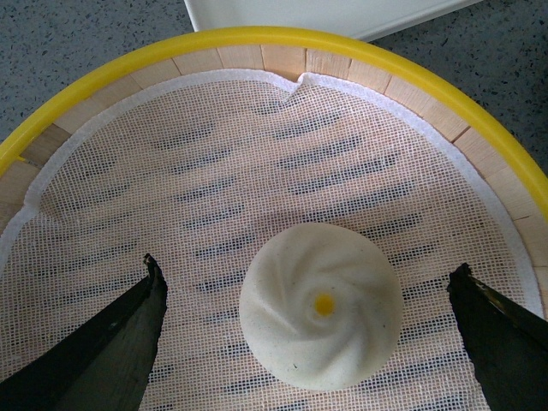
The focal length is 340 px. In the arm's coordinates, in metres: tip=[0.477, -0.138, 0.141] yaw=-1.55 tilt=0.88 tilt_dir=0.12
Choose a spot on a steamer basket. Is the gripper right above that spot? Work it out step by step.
Steamer basket: at (258, 38)
Spot straight below the gripper: (303, 284)
Offset right in the picture ≈ -0.014 m
Offset up in the picture ≈ 0.087 m
Picture right, in the arm's axes = (cos(yaw), sin(yaw)) = (cos(-1.55), sin(-1.55)) = (0.021, -1.000)
Picture up, in the arm's axes = (-sin(yaw), cos(yaw)) = (1.000, 0.021)
Move = offset right × picture right + offset up × picture up = -0.014 × (0.021, -1.000) + 0.087 × (1.000, 0.021) = (0.087, 0.016) m
Target = tip + move = (0.477, -0.138) + (0.087, 0.016) = (0.564, -0.122) m
Length of the move = √(0.087² + 0.016²) = 0.088 m
Lined up (within 0.02 m)? 0.088 ≥ 0.02, so no
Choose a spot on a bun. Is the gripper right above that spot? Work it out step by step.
Bun: at (318, 319)
Spot straight below the gripper: (303, 284)
Offset right in the picture ≈ 0.005 m
Offset up in the picture ≈ -0.010 m
Picture right, in the arm's axes = (cos(yaw), sin(yaw)) = (cos(-1.55), sin(-1.55)) = (0.021, -1.000)
Picture up, in the arm's axes = (-sin(yaw), cos(yaw)) = (1.000, 0.021)
Move = offset right × picture right + offset up × picture up = 0.005 × (0.021, -1.000) + (-0.010) × (1.000, 0.021) = (-0.010, -0.005) m
Target = tip + move = (0.477, -0.138) + (-0.010, -0.005) = (0.467, -0.143) m
Length of the move = √((-0.010)² + (-0.005)²) = 0.011 m
Lined up (within 0.02 m)? 0.011 < 0.02, so yes
